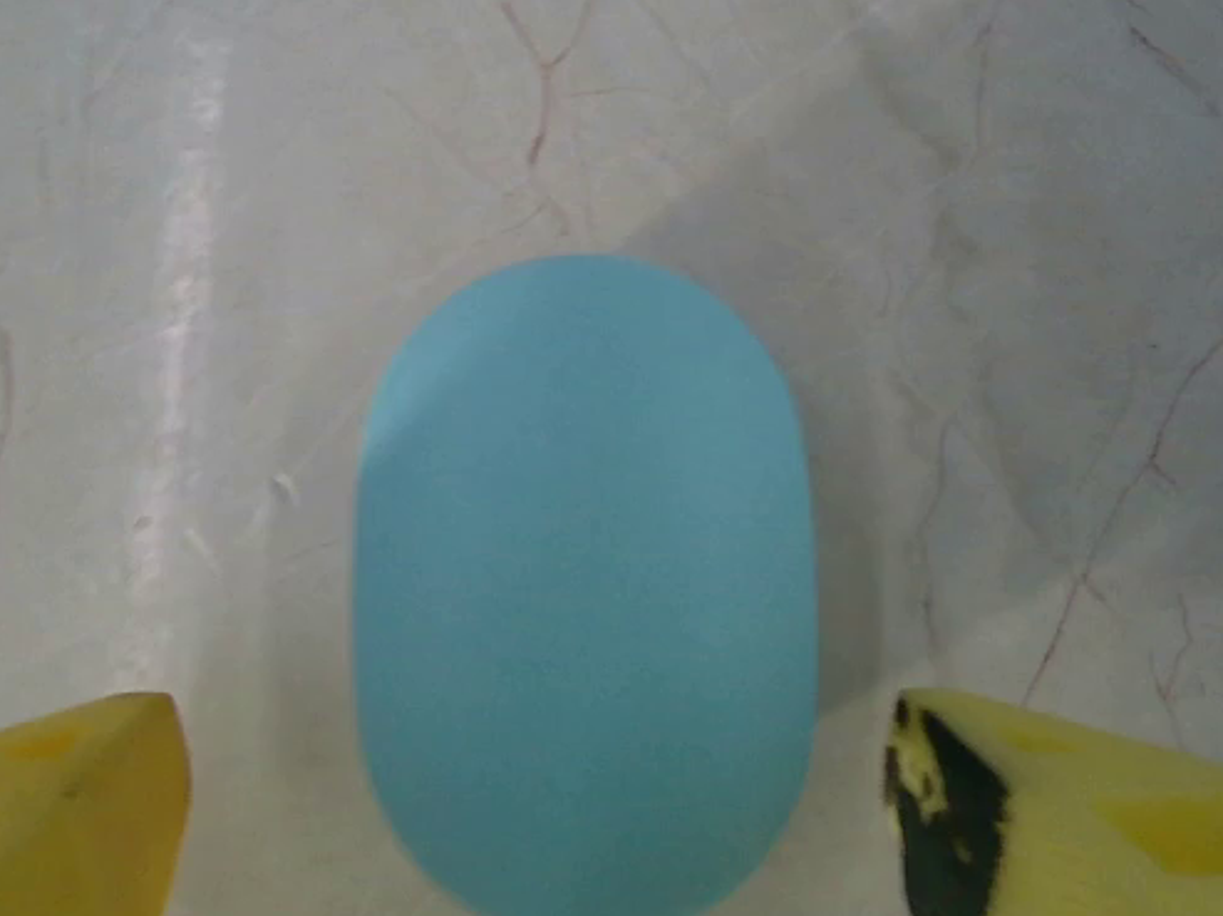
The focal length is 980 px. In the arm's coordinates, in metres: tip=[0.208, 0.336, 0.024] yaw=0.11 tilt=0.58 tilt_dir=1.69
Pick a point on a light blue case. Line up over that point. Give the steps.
Light blue case: at (589, 597)
Where the gripper would land: (534, 746)
Gap right in the picture ≈ 0.005 m
Gap up in the picture ≈ 0.015 m
Picture right, in the arm's axes = (cos(yaw), sin(yaw)) = (cos(0.11), sin(0.11)) = (0.994, 0.110)
Picture up, in the arm's axes = (-sin(yaw), cos(yaw)) = (-0.110, 0.994)
Move = gap right × picture right + gap up × picture up = 0.005 × (0.994, 0.110) + 0.015 × (-0.110, 0.994) = (0.003, 0.015) m
Target = tip + move = (0.208, 0.336) + (0.003, 0.015) = (0.211, 0.351) m
Distance to move = √(0.003² + 0.015²) = 0.015 m
Lined up to begin with (within 0.02 m)? 0.015 < 0.02, so yes
